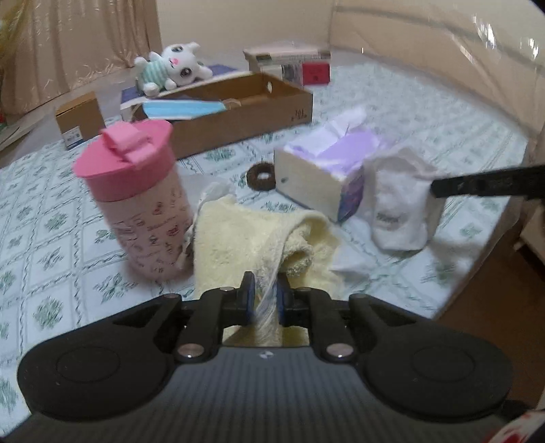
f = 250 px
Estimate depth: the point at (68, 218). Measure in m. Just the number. 0.304
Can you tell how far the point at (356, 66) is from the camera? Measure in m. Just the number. 0.947
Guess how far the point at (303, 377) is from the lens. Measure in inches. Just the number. 2.0
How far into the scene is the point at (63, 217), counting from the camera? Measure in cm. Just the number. 30.5
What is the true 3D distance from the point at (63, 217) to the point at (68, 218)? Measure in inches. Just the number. 0.6
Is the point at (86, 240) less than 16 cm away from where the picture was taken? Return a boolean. false
